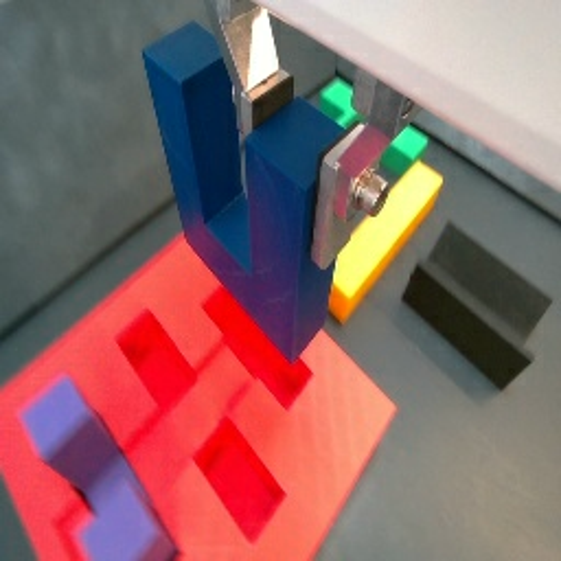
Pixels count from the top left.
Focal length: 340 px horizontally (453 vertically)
Relative to the camera, pixel [384, 99] sits at a depth of 10.8 cm.
From the viewpoint of this photo, pixel [209, 283] is 31.9 cm away.
The camera sees pixel [307, 141] at a depth of 13.5 cm.
The vector from pixel [307, 141] to pixel [176, 353] has a length of 23.6 cm.
From the camera's viewpoint, the farther of pixel [305, 259] and pixel [150, 301] is pixel [150, 301].
The camera sees pixel [472, 23] at a depth of 5.6 cm.
